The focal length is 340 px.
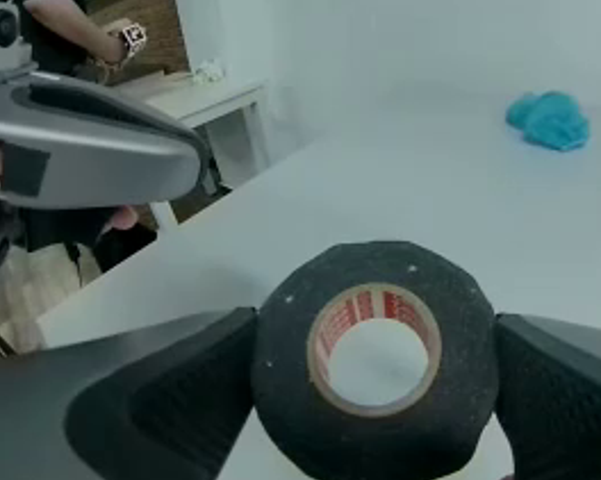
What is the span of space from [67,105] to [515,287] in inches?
15.09

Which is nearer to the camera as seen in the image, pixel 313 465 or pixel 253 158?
pixel 313 465

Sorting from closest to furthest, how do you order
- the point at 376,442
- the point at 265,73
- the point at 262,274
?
the point at 376,442 → the point at 262,274 → the point at 265,73

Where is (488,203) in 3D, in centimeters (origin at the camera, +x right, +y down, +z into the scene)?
(25.3, -4.2, 42.1)

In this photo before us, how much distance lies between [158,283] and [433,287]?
41.0cm

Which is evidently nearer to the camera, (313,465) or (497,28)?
(313,465)

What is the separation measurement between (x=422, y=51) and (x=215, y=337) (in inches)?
43.12

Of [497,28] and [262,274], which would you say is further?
[497,28]

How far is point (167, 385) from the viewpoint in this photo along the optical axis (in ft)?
0.228

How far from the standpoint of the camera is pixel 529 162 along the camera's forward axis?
47.1 cm

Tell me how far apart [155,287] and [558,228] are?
0.500 m

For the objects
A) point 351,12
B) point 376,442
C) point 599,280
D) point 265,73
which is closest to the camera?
point 376,442

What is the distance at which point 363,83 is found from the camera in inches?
44.64

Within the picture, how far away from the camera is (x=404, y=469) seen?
0.077 metres

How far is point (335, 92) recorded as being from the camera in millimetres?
1244

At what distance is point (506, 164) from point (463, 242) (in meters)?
0.208

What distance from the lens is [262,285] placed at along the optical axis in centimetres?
40.5

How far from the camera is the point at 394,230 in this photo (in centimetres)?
42.7

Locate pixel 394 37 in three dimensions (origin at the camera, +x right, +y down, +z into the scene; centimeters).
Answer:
(28.7, -64.7, 94.6)

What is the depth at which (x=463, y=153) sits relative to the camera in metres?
0.536

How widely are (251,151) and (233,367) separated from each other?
1.620 m

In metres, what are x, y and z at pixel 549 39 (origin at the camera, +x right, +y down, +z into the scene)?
(0.641, -0.504, 0.639)

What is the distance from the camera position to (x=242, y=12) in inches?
48.86
